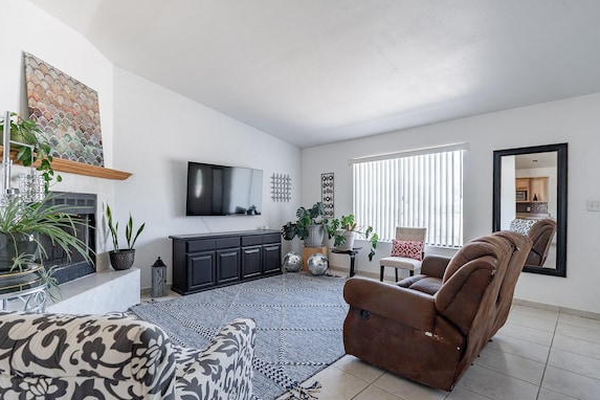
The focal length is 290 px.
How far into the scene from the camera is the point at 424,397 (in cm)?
179

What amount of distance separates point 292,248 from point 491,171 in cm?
353

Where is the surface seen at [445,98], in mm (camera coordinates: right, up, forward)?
(1725, 1200, 3555)

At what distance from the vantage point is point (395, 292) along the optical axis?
1.92 m

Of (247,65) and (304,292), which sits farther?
(304,292)

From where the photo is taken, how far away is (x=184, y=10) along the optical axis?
253cm

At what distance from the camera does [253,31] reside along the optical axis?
2.69 metres

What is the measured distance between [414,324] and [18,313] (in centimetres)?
189

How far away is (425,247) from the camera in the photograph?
14.3 feet

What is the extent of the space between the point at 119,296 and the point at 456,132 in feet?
15.5

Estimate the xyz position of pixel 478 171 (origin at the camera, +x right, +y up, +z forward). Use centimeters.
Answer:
(238, 38, 399)

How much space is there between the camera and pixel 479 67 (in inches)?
114

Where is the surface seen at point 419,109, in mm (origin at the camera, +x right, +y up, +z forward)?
(1550, 1180, 3878)

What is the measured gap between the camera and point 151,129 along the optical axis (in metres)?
3.87

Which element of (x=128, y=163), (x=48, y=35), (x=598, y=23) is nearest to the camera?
(x=598, y=23)

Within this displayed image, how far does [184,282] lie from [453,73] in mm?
3925

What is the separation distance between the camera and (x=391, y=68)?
3.01 meters

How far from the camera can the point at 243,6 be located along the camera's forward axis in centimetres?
242

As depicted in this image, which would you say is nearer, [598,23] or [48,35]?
[598,23]

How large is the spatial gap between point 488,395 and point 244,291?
9.29ft

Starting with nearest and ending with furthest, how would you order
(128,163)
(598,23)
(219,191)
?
1. (598,23)
2. (128,163)
3. (219,191)

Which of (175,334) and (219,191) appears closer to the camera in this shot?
(175,334)

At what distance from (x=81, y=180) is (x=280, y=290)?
2.72 metres
